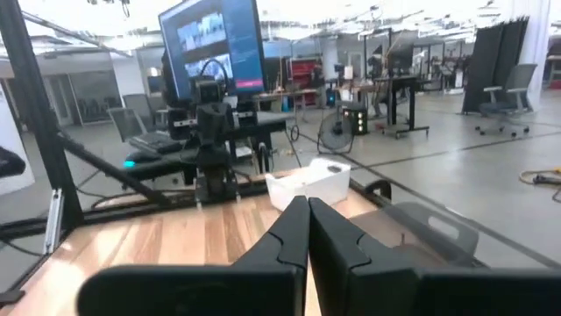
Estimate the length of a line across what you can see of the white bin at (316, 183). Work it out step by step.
Actual span ~ 20.8 cm
Edge pixels: (267, 187), (349, 178)
Span in pixels = sqrt((349 - 267)**2 + (187 - 178)**2) = 82 px
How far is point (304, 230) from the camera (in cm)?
7.6
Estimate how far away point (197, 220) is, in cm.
69.6
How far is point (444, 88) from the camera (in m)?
5.734
